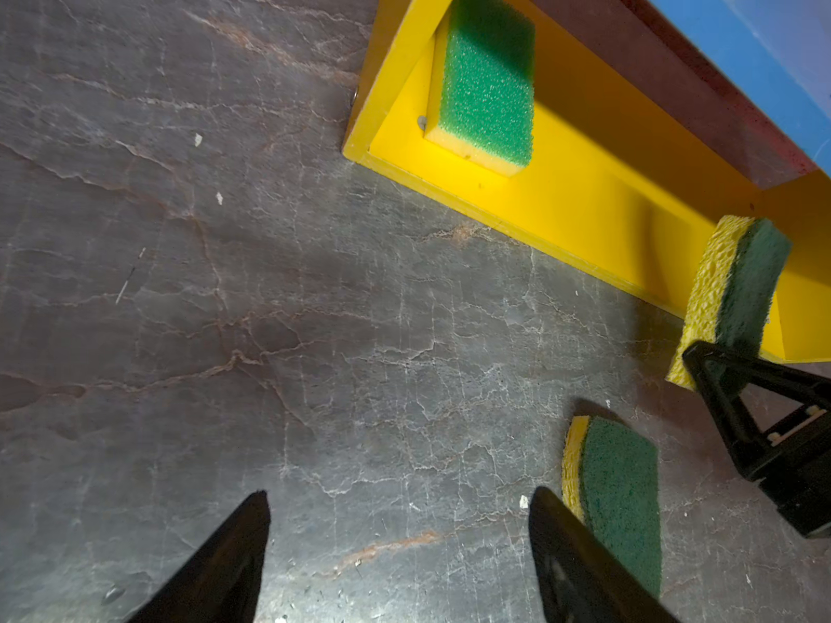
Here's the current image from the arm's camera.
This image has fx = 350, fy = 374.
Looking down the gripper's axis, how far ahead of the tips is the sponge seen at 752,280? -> 0.149 meters
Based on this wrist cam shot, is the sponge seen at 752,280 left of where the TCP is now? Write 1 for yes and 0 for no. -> 0
